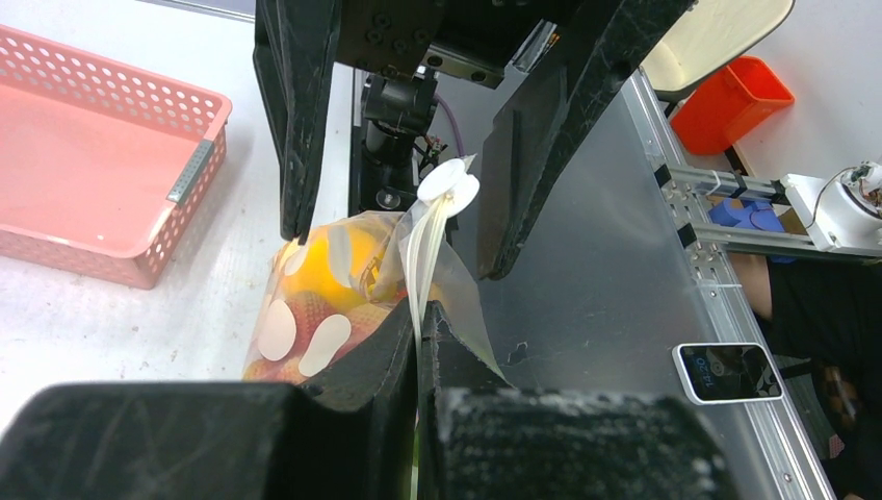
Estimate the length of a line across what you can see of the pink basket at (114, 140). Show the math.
Real size: about 21.8 cm
Edge pixels: (56, 267), (120, 63)
Apparent size = sqrt((120 - 56)^2 + (267 - 63)^2) = 214 px
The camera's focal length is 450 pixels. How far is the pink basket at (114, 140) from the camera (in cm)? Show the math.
Depth = focal length * real size / apparent size = 450 * 21.8 / 214 = 45.8 cm
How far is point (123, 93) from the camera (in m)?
0.486
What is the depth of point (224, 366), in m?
0.424
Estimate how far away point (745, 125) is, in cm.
216.3
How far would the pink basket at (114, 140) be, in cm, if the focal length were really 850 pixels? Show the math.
Depth = focal length * real size / apparent size = 850 * 21.8 / 214 = 86.6 cm
